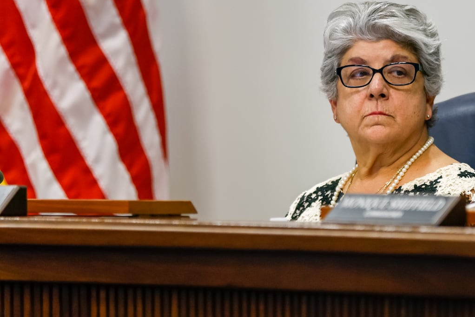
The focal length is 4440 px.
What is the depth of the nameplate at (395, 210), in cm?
607.4
